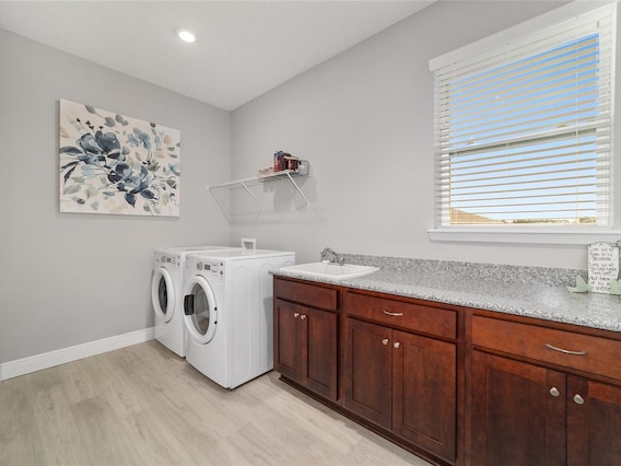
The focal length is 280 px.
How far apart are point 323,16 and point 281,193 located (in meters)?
1.54

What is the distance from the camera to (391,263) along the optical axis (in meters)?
2.09

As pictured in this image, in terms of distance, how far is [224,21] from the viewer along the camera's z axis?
214cm

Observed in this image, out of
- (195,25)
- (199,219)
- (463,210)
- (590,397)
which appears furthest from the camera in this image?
(199,219)

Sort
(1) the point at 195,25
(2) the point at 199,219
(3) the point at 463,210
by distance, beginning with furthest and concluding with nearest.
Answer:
(2) the point at 199,219, (1) the point at 195,25, (3) the point at 463,210

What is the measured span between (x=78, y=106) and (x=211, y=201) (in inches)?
57.3

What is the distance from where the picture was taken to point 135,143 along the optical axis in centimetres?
295

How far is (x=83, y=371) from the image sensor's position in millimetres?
2435

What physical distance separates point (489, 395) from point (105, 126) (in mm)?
3535

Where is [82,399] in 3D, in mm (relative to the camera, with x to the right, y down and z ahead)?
(-1554, 1144, 2041)

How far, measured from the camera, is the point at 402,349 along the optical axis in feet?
4.66

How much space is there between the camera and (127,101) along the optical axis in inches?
116

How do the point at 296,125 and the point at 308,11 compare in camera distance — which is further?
the point at 296,125

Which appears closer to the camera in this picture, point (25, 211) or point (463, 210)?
point (463, 210)

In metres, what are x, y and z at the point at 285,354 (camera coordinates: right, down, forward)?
(-0.17, 0.88, 2.07)

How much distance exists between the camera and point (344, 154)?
2.42 meters

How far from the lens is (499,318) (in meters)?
1.12

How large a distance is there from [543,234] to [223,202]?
3.26m

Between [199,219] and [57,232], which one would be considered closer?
[57,232]

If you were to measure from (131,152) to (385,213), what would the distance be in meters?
2.56

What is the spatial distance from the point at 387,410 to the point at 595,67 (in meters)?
2.03

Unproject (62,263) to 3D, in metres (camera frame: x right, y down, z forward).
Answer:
(-2.14, 0.26, 2.60)

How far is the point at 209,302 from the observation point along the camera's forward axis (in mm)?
2160
